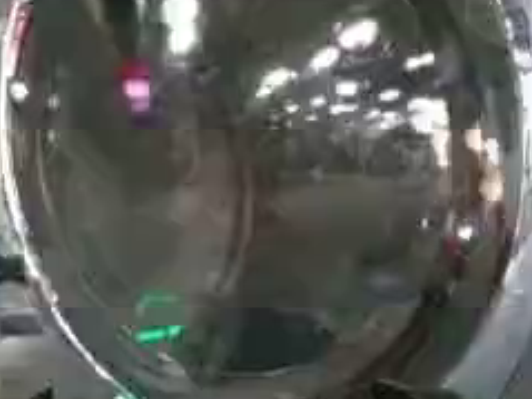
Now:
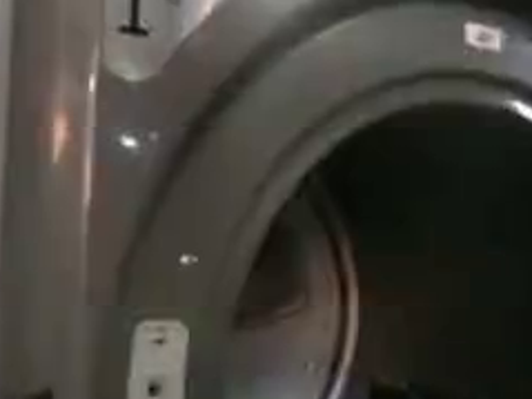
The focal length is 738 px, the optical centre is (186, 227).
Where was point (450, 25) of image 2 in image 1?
out of view
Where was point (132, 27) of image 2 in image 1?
out of view
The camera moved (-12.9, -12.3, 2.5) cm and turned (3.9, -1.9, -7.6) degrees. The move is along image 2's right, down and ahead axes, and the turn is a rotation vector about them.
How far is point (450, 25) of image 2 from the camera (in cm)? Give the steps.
Match in image 1: out of view, so can't triangulate
Estimated depth: about 52.0 cm
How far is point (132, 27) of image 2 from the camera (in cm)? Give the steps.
Match in image 1: out of view, so can't triangulate
Estimated depth: about 41.3 cm
